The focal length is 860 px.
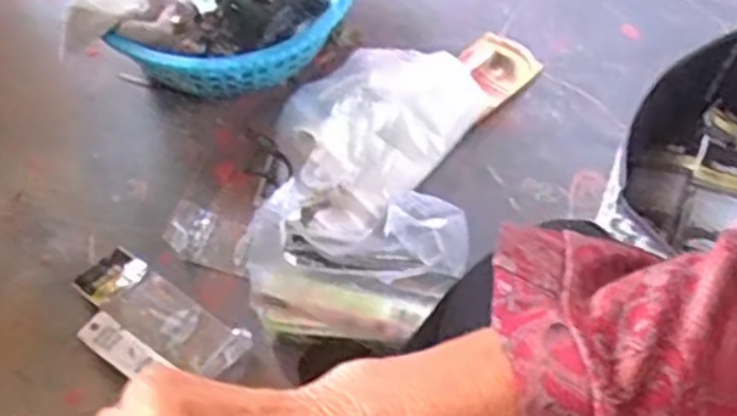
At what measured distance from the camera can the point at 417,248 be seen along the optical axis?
0.752 m

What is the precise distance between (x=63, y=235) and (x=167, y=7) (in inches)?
11.02

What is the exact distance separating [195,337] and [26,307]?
18.5cm

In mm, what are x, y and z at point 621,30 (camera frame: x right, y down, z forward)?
(328, -229, 1111)

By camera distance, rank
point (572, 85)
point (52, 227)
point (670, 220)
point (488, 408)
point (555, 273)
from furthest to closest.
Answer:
point (572, 85) > point (52, 227) > point (670, 220) > point (555, 273) > point (488, 408)

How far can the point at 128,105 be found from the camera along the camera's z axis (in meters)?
1.049

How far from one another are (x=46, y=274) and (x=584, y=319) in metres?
0.731

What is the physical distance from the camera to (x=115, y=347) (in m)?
0.854

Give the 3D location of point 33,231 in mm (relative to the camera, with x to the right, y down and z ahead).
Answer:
(-372, 26, 953)

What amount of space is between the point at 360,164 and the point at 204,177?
7.02 inches

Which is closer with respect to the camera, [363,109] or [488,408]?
[488,408]

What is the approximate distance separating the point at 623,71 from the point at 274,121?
17.20 inches

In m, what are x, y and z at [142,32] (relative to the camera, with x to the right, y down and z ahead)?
(-0.248, -0.193, 0.944)

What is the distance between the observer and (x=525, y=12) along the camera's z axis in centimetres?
113.1

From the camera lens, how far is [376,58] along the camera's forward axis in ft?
3.347

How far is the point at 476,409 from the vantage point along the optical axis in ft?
0.950

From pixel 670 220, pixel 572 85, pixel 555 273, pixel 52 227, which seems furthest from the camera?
pixel 572 85

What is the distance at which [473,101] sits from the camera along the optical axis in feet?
3.310

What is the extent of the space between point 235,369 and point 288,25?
0.392 metres

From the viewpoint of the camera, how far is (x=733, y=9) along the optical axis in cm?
114.1

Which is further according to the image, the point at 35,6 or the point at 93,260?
the point at 35,6

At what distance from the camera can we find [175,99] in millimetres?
1038

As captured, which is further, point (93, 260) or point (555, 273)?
point (93, 260)
